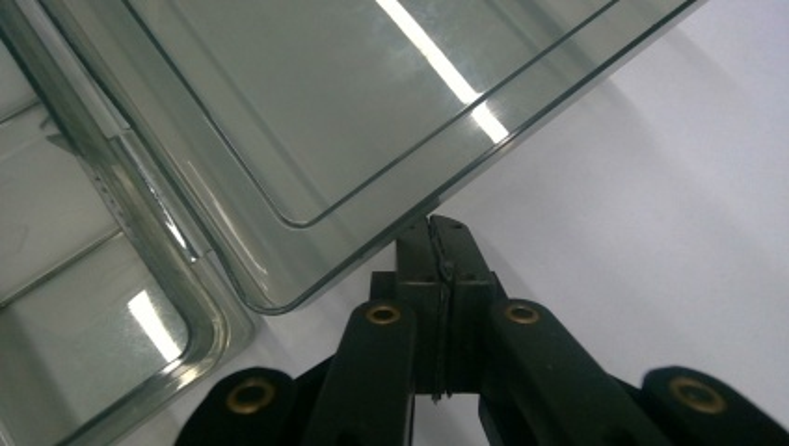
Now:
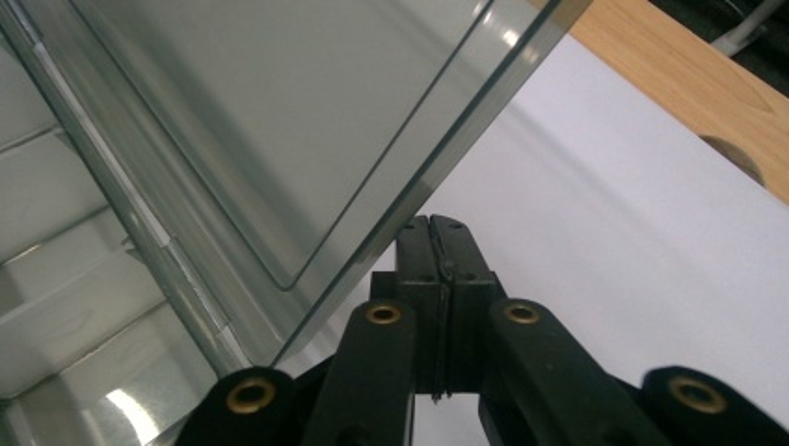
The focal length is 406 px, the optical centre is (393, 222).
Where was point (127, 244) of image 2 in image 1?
[48, 127]
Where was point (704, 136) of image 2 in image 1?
out of view
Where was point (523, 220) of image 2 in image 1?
[614, 119]
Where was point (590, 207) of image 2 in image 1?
[708, 103]
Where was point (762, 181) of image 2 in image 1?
out of view
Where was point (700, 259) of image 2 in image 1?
out of view
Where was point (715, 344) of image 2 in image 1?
out of view
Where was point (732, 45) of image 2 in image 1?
out of view
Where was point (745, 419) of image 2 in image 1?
on the gripper
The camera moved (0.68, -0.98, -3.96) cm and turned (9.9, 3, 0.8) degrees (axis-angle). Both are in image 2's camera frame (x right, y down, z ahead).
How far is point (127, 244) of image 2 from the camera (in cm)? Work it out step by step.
Match in image 1: (48, 127)
Lens distortion: small
Without the rotation = (48, 127) rotated by (-9.9, -3, -0.8) degrees = (18, 201)
Shift in x = 18 - 127 = -109 px
Pixels from centre = 18 - 393 = -375 px
Depth = (focal length · move right - pixels from centre · move ahead) / shift = (406 · 0.68 - (-375) · (-3.96)) / (-109) = (276.08 - 1485) / (-109) = -1208.92 / (-109) = 11.1 cm
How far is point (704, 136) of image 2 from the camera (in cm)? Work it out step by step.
Match in image 1: out of view, so can't triangulate
Estimated depth ≈ 22.6 cm
